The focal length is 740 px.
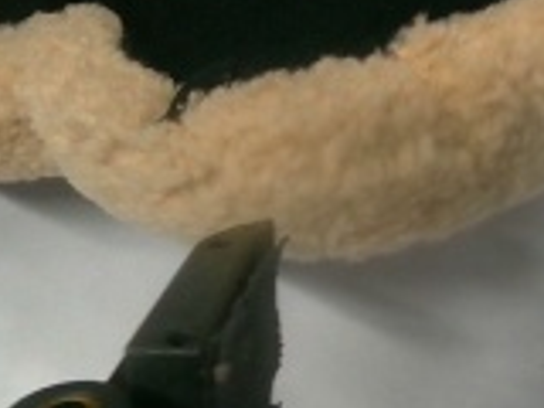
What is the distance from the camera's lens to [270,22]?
0.15m

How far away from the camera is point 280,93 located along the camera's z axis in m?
0.12

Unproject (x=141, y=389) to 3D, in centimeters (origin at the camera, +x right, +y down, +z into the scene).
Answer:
(-1.2, 1.8, 7.1)

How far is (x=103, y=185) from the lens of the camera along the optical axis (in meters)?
0.13

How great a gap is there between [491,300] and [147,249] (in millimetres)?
92

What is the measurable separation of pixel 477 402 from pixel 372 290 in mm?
37

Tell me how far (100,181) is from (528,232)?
9.9 centimetres

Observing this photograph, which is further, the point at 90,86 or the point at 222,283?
the point at 90,86

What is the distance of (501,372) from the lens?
153mm

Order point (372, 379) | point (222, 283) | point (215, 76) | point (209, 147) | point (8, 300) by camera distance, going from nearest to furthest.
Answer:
point (222, 283)
point (209, 147)
point (215, 76)
point (372, 379)
point (8, 300)

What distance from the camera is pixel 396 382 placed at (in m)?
0.16

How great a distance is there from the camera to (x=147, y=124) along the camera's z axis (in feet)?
0.41

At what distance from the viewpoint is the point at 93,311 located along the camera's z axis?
0.20m

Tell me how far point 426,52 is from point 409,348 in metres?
0.08

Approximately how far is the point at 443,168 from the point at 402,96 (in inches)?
0.49

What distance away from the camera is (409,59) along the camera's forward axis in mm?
112

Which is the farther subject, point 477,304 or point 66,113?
point 477,304

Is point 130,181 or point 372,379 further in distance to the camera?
point 372,379

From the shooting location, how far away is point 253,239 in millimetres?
96

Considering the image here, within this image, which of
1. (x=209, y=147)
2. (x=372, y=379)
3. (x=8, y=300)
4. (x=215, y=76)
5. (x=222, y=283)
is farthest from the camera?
(x=8, y=300)

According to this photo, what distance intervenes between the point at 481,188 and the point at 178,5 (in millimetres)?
86

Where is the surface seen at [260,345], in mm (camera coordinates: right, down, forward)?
(-1, 16, 84)

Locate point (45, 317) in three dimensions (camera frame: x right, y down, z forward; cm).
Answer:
(-5.8, 3.0, 19.9)
